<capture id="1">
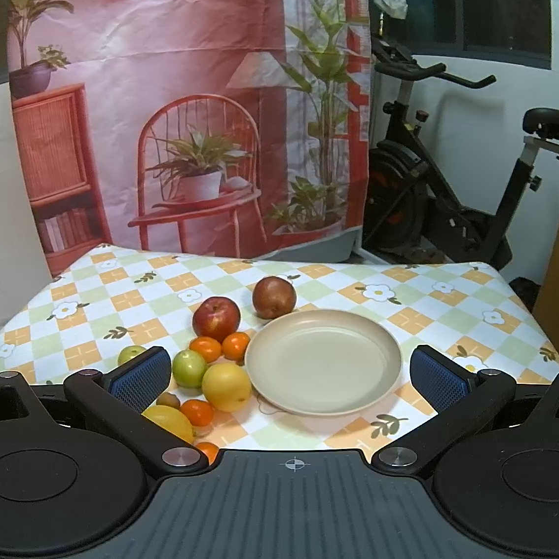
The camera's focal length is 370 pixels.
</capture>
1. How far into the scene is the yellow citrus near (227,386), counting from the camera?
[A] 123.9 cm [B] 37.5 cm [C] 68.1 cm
B
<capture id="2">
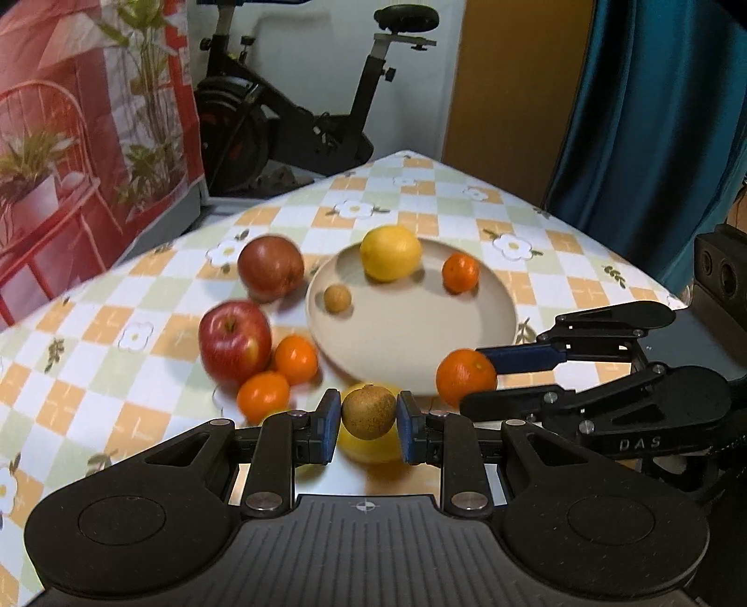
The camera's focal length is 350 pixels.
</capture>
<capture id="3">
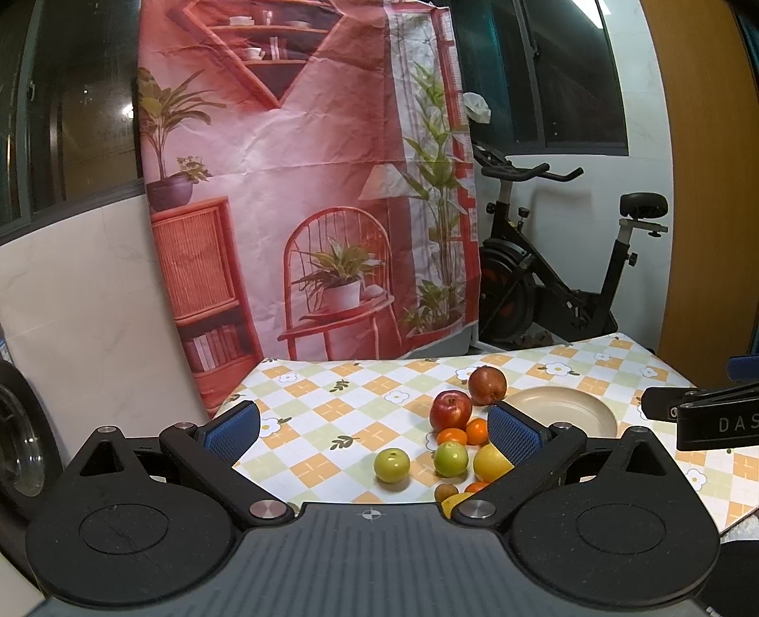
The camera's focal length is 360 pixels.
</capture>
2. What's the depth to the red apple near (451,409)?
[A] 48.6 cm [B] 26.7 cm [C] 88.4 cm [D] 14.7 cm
A
